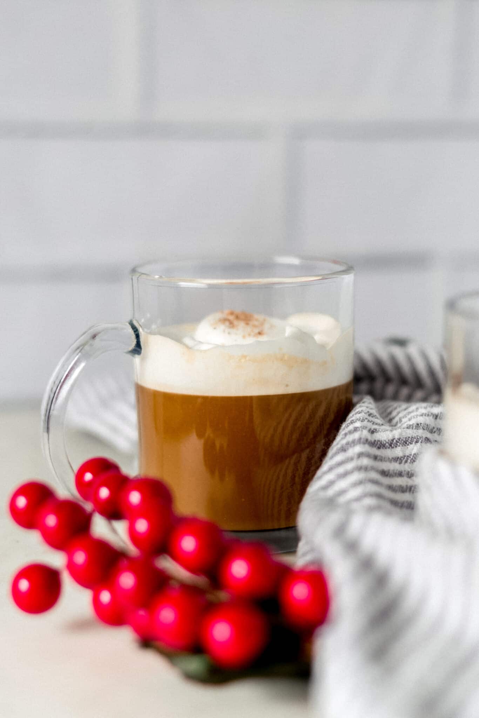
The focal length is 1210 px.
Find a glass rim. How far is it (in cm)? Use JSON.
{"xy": [244, 280], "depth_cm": 45.9}
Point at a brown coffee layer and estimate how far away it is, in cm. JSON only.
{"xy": [237, 450], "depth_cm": 45.2}
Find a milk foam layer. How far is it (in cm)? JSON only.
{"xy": [248, 354], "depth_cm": 44.8}
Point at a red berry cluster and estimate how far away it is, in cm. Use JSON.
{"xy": [154, 593], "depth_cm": 36.7}
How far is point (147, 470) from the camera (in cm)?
48.3
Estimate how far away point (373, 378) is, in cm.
58.2
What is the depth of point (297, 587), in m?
0.355
